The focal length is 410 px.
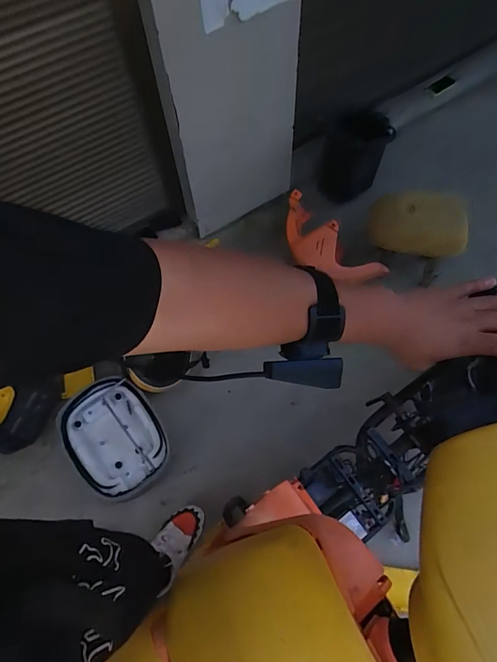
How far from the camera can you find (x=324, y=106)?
1503mm

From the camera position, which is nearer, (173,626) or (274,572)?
(274,572)

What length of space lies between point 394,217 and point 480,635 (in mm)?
1390

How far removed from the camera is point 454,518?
30.7 centimetres

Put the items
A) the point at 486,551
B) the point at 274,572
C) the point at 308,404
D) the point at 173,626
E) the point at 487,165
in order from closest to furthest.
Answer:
the point at 486,551 → the point at 274,572 → the point at 173,626 → the point at 308,404 → the point at 487,165

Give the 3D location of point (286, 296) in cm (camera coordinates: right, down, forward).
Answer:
(3.2, -2.9, 35.1)

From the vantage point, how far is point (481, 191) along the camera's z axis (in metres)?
1.919

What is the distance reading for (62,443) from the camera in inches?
48.72

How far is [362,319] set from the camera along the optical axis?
14.84 inches

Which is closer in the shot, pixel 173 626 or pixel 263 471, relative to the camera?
pixel 173 626

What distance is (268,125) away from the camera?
1.213 metres

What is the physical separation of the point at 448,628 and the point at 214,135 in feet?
4.022

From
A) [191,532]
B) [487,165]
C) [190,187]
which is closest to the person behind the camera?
[191,532]

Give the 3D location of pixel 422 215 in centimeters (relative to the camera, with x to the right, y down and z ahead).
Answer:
(59.4, -39.4, 141.7)

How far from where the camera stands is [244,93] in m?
1.091

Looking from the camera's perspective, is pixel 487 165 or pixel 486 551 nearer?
pixel 486 551

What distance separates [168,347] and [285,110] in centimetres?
112.1

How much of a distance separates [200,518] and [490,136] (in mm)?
1938

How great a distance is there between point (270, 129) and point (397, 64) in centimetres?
57.6

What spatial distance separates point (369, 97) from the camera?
1.547 metres

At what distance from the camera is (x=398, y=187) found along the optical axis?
1.937 meters

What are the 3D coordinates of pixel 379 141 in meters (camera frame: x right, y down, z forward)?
(0.463, -0.671, 1.471)

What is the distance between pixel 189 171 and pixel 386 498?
1104mm
